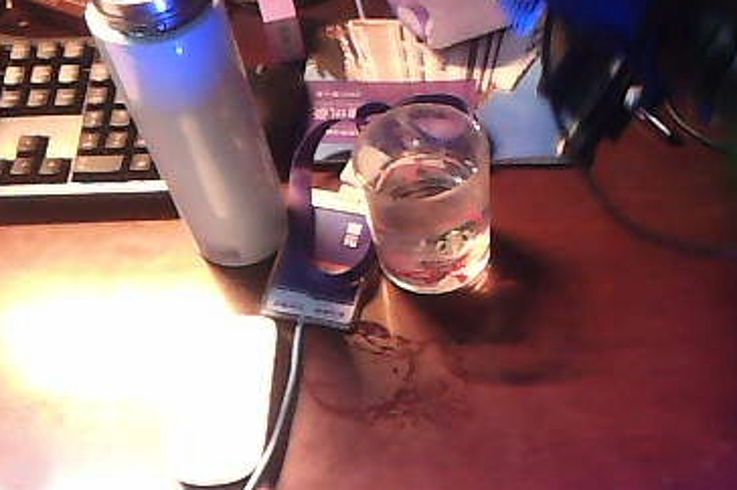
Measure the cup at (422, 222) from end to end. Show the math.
Actual span ≈ 11.5 cm
Edges: (422, 102), (422, 292)
Span in pixels = 292 − 102 = 190 px
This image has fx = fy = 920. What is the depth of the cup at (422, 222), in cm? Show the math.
Distance from the camera = focal length × actual span / span in pixels = 920 × 11.5 / 190 = 55.7 cm
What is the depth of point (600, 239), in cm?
60.3
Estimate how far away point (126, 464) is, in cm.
52.1
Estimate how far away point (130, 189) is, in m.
0.613
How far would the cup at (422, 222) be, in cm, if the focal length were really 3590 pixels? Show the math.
Distance from the camera = focal length × actual span / span in pixels = 3590 × 11.5 / 190 = 217.3 cm
